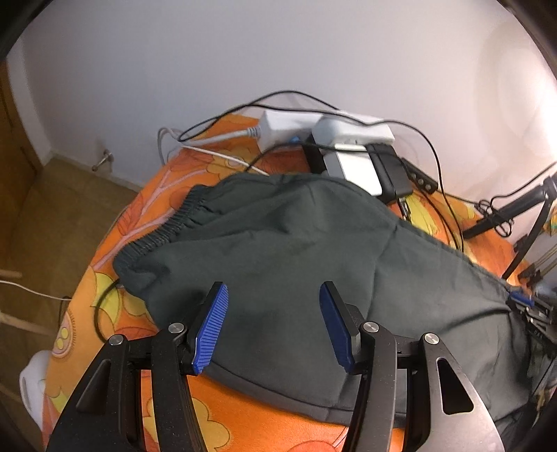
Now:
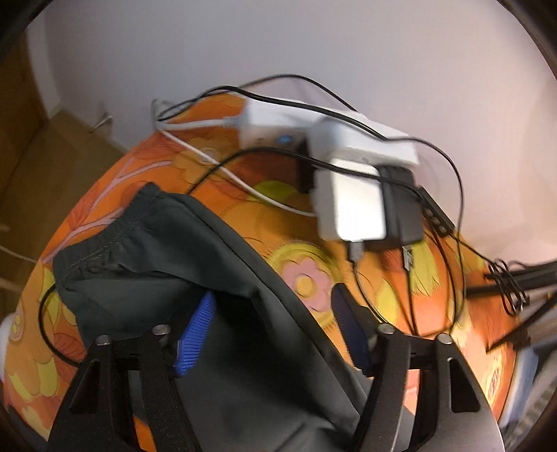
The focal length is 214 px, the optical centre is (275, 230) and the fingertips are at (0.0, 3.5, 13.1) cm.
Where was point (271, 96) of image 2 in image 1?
[282, 107]
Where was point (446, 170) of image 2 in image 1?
[419, 141]
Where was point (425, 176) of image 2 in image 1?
[404, 149]
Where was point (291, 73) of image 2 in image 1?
[283, 89]
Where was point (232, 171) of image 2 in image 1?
[260, 169]
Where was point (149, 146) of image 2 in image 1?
[180, 161]
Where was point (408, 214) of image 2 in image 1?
[395, 173]
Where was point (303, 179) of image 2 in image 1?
[312, 168]
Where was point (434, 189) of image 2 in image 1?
[414, 158]
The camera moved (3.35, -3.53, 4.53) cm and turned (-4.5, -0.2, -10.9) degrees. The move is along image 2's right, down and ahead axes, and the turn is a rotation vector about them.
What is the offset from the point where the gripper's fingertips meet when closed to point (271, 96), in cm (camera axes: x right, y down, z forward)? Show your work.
Same point in image 1: (282, 107)
Lens distortion: too large to triangulate
Depth ≈ 22.0 cm
Right of the camera ≈ -0.5 cm
Down from the camera ≈ -16.0 cm
Offset = (right, down, depth) - fingertips = (-0.5, -16.0, 22.0) - (0.0, 3.5, 13.1) = (-0.5, -19.5, 8.9) cm
Between the fingers? no
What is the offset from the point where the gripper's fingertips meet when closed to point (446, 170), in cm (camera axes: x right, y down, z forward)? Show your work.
Same point in image 1: (419, 141)
Lens distortion: too large to triangulate
Depth ≈ 17.2 cm
Right of the camera ≈ 18.7 cm
Down from the camera ≈ -6.6 cm
Offset = (right, down, depth) - fingertips = (18.7, -6.6, 17.2) - (0.0, 3.5, 13.1) = (18.7, -10.1, 4.1) cm
Between the fingers? no
